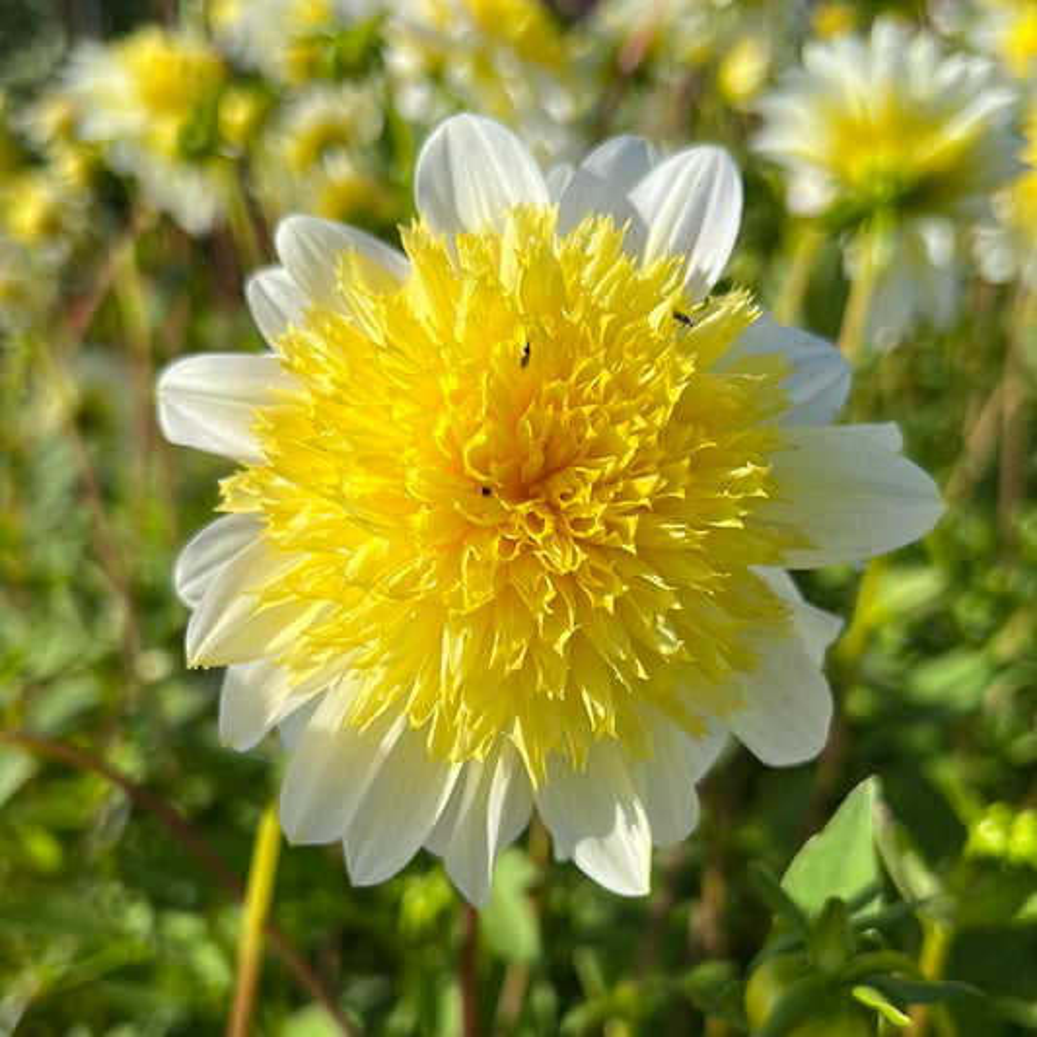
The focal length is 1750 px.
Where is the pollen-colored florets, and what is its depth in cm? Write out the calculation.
Pixel: (522, 489)
Edge pixels: (421, 224), (600, 738)
Apparent size = √((600 - 421)² + (738 - 224)²) = 544 px
Real size ≈ 6.9 cm
Depth = focal length · real size / apparent size = 1750 · 6.9 / 544 = 22.2 cm
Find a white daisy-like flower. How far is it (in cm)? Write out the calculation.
Pixel: (526, 512)
Edge pixels: (380, 880), (648, 144)
Apparent size = √((648 - 380)² + (880 - 144)²) = 783 px
Real size ≈ 10.0 cm
Depth = focal length · real size / apparent size = 1750 · 10.0 / 783 = 22.3 cm
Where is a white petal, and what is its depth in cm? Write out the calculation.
Pixel: (851, 493)
Edge pixels: (779, 479), (942, 510)
Apparent size = √((942 - 779)² + (510 - 479)²) = 166 px
Real size ≈ 2.1 cm
Depth = focal length · real size / apparent size = 1750 · 2.1 / 166 = 22.1 cm
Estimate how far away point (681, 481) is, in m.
0.215
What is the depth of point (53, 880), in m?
0.340
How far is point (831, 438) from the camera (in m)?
0.226
